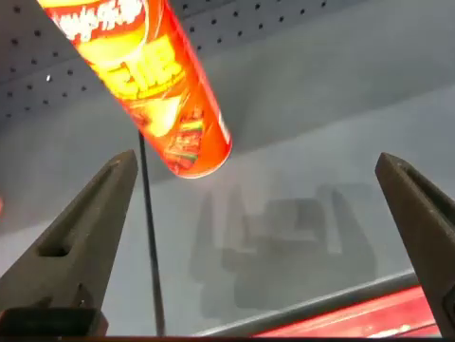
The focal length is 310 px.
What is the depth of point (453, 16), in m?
0.319
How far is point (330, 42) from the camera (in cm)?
34.0
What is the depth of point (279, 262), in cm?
23.0
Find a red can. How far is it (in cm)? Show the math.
Location: (155, 85)
Edge pixels: (114, 95), (187, 37)
Apparent size = sqrt((187 - 114)**2 + (95 - 37)**2) = 93 px
Actual size ~ 6.0 cm
Depth = focal length * actual size / apparent size = 310 * 6.0 / 93 = 20.0 cm
